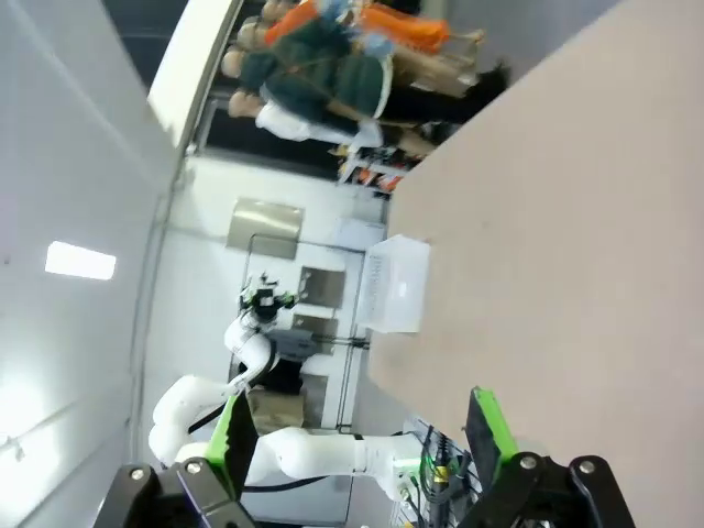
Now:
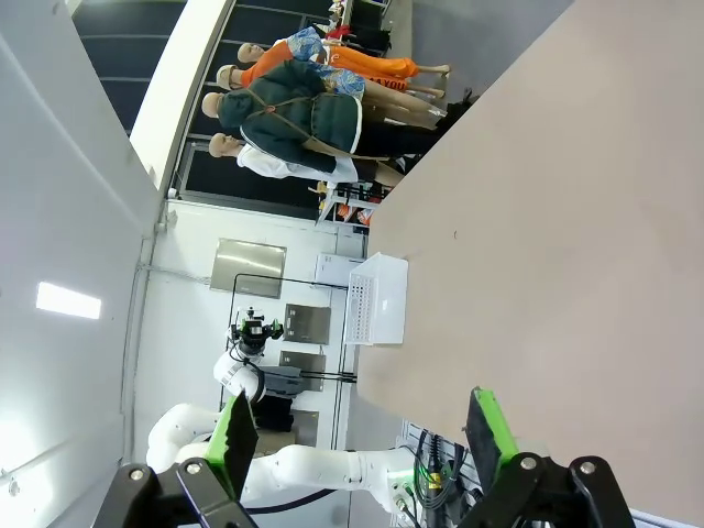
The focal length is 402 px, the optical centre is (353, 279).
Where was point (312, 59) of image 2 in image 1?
[339, 20]
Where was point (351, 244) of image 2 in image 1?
[370, 209]
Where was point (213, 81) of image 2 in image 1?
[236, 39]
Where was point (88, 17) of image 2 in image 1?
out of view
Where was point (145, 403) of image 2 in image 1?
[156, 361]
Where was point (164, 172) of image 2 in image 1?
[183, 129]
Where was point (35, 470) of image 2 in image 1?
[41, 434]
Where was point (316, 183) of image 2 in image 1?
[336, 146]
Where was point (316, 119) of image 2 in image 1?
[340, 82]
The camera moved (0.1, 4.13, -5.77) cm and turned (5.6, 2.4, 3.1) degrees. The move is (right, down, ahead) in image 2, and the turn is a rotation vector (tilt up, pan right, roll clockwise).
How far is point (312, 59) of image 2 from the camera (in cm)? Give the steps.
Same point in image 1: (339, 20)
Lens distortion: too large to triangulate
Estimated depth ≈ 215.8 cm
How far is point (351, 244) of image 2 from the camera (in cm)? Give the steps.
Same point in image 1: (370, 209)
Lens distortion: small
Corrected for the turn = (370, 209) rotated by (-5.6, -2.4, -3.1) degrees = (350, 249)
Shift in y = 249 - 244 = 5 px, too small to triangulate
Estimated depth ≈ 439.9 cm
